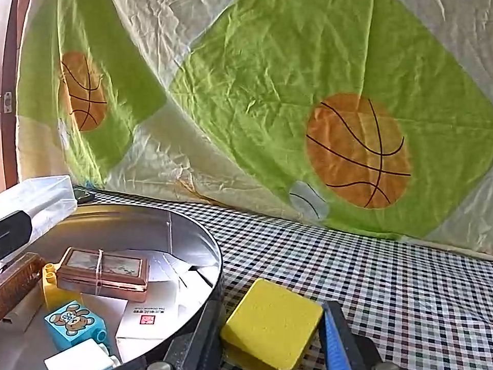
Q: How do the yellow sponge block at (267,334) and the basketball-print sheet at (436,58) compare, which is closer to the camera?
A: The yellow sponge block
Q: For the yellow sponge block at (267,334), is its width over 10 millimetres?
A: Yes
